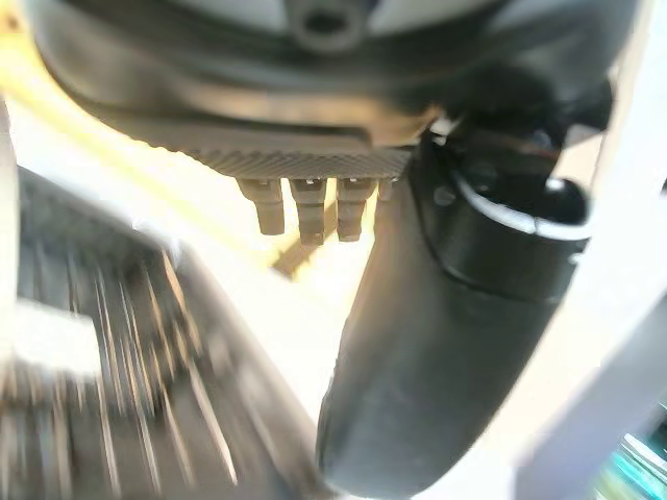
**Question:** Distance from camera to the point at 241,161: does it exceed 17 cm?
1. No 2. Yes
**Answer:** 1. No

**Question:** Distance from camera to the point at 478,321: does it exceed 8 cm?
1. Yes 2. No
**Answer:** 2. No

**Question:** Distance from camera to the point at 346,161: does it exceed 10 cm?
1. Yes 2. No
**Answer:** 2. No

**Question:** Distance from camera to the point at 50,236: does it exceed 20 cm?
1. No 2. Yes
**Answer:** 2. Yes

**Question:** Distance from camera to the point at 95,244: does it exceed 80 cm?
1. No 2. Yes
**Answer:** 1. No

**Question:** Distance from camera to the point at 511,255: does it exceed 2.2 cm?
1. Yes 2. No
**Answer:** 1. Yes

